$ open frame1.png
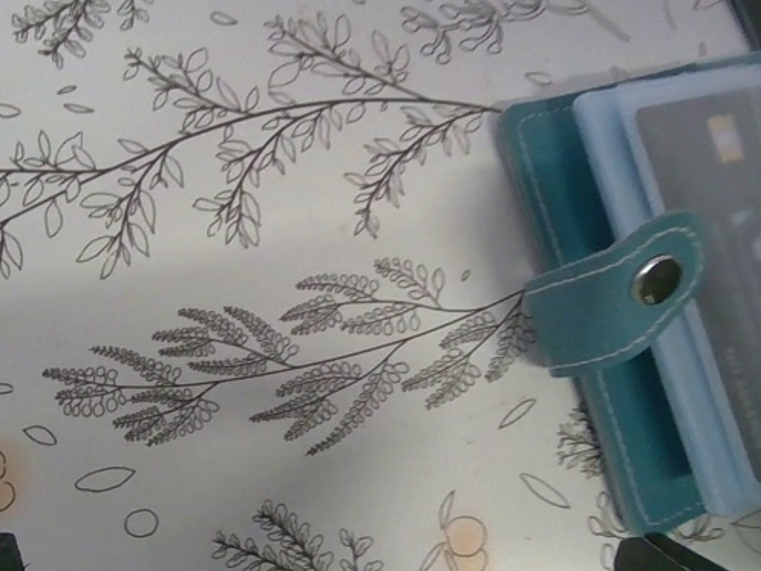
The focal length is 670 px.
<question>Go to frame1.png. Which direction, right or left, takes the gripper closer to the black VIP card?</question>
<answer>right</answer>
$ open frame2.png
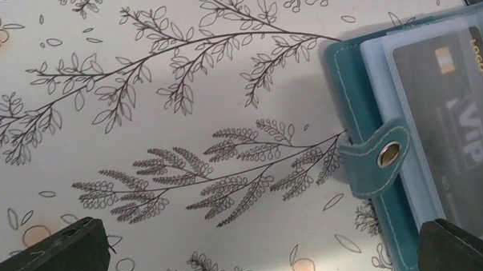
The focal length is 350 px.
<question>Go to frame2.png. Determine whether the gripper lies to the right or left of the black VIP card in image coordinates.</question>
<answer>left</answer>
